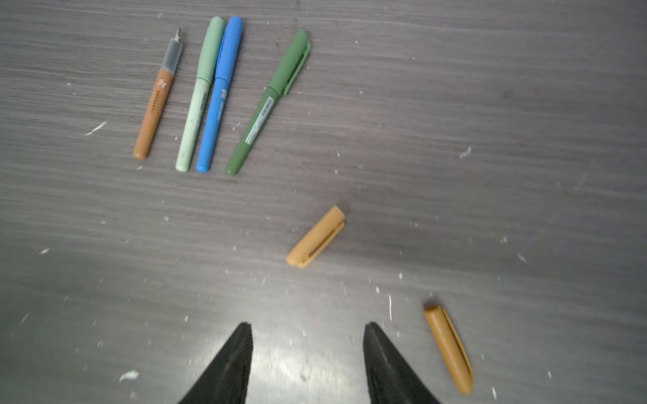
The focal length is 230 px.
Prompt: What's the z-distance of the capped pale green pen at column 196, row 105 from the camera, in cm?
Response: 20.5 centimetres

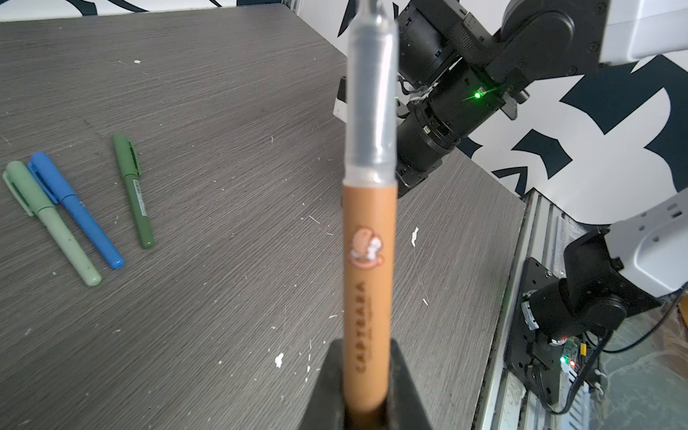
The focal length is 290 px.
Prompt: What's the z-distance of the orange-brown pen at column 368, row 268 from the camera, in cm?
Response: 6.1 centimetres

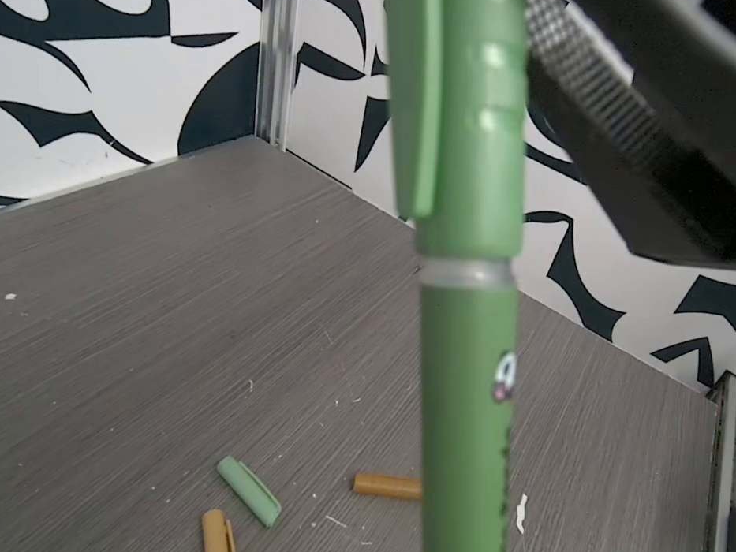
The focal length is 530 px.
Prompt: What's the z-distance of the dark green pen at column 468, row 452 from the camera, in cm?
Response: 5.9 centimetres

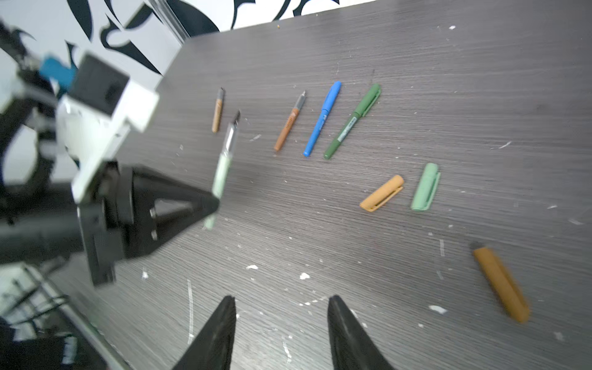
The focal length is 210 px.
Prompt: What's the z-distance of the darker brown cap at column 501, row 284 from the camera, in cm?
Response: 18.6 centimetres

